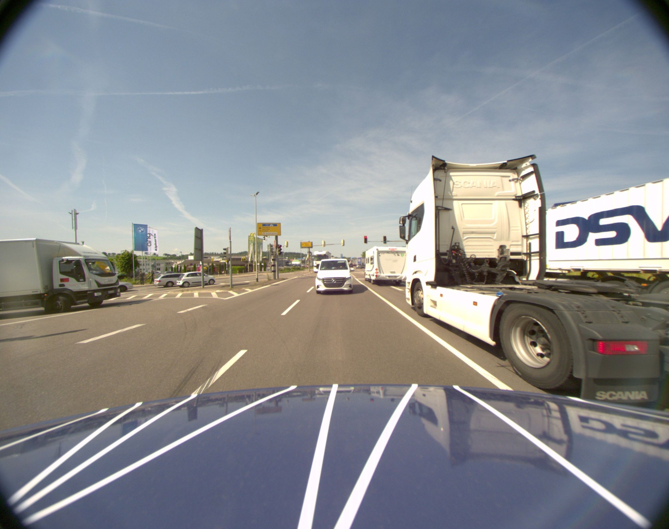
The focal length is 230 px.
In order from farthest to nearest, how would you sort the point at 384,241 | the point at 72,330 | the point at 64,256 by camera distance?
the point at 384,241, the point at 64,256, the point at 72,330

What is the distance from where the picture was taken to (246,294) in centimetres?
1424

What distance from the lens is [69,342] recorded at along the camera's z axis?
18.8 ft

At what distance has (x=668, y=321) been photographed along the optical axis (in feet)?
8.85

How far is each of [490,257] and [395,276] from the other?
9.61 meters

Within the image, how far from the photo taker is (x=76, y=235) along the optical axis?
3732 cm

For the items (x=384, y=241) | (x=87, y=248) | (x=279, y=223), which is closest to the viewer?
(x=87, y=248)

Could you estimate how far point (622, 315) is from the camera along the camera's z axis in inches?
120

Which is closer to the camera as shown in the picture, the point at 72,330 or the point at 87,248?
the point at 72,330

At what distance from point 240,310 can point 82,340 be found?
13.3ft

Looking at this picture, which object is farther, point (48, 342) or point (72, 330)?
point (72, 330)

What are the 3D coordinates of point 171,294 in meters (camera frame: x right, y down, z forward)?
(-12.96, 2.17, 18.53)

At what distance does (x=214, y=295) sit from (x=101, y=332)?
8.57 metres

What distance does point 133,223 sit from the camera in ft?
101

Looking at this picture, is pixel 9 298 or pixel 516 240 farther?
pixel 9 298

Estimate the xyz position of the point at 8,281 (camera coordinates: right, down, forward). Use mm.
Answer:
(-14755, 646, 10577)

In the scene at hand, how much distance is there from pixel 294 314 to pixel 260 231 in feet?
63.9

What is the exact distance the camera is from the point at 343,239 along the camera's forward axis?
47.9m

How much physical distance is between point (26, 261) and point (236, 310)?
10.7 m

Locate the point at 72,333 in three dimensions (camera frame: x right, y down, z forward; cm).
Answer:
(-741, 188, 663)

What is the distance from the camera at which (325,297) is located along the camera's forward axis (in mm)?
11738

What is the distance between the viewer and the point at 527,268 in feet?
18.8

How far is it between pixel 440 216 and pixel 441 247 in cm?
76
